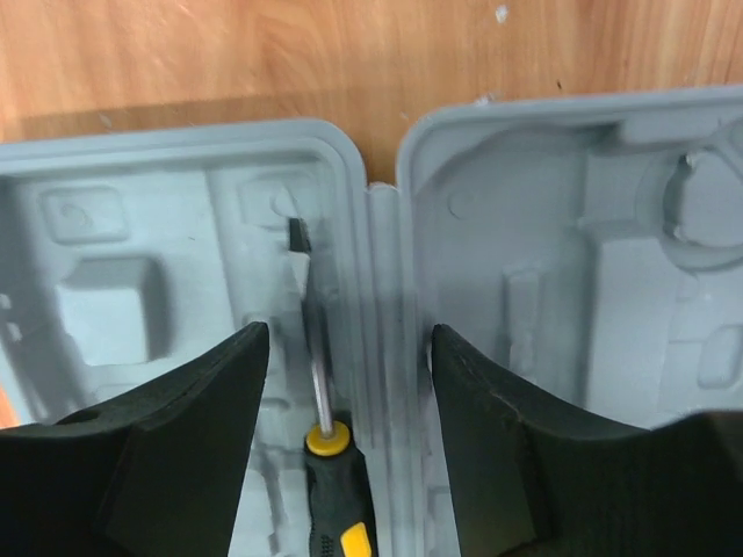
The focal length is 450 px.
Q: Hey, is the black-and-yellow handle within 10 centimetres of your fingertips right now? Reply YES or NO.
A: YES.
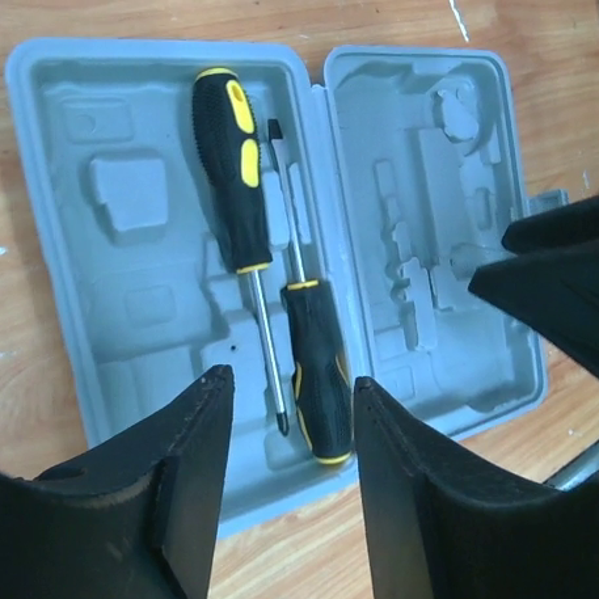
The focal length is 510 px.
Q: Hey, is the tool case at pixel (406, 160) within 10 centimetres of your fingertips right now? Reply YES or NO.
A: NO.
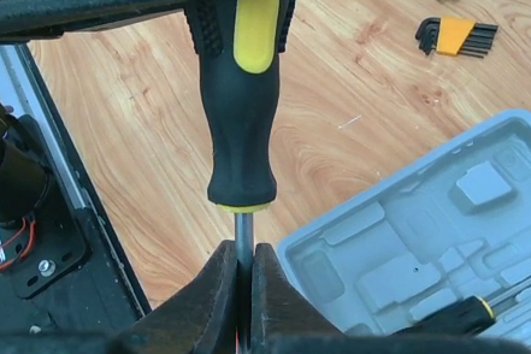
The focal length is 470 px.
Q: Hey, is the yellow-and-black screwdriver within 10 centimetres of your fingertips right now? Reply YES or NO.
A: YES.
